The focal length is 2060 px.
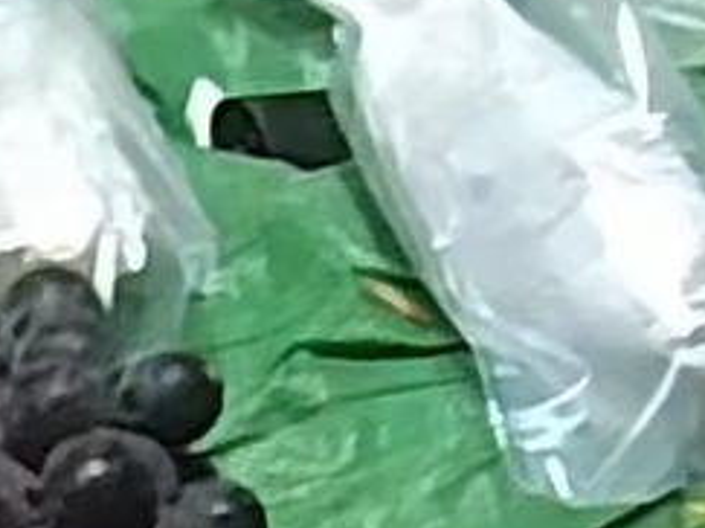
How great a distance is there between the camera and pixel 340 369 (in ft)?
2.37

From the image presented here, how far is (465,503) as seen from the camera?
0.69 m

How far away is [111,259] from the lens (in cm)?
67.9

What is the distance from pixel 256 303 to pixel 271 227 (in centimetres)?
4.1

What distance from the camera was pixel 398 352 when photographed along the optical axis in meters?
0.73

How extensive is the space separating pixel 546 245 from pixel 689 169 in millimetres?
56

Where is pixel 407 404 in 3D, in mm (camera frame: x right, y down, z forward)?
(19, 49, 719)

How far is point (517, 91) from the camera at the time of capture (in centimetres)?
73.3

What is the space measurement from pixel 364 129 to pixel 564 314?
0.12 metres

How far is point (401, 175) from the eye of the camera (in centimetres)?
74.1

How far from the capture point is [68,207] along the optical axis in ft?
2.20

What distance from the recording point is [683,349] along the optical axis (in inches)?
26.59

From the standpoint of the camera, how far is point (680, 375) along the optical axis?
673 mm

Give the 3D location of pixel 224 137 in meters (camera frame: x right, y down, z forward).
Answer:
(-0.052, -0.052, 0.870)

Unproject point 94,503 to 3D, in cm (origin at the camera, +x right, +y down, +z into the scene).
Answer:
(-7.1, 6.7, 58.2)
